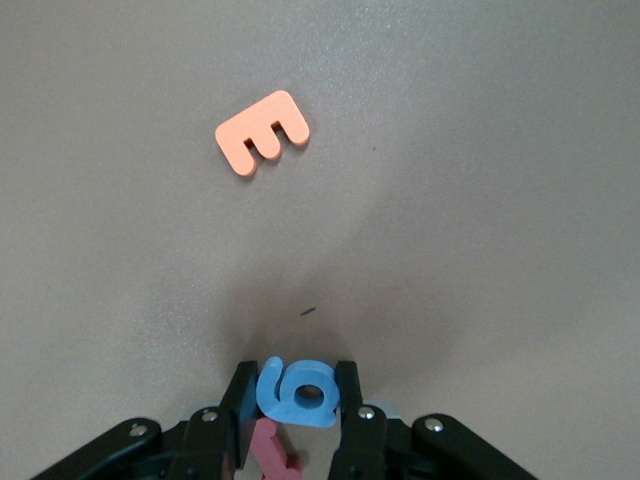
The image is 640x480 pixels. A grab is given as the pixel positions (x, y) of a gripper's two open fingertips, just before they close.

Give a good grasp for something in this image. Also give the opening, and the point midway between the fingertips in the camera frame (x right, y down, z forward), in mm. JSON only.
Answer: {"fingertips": [[234, 85], [293, 184]], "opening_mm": 43, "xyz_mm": [-22, -40, 146]}

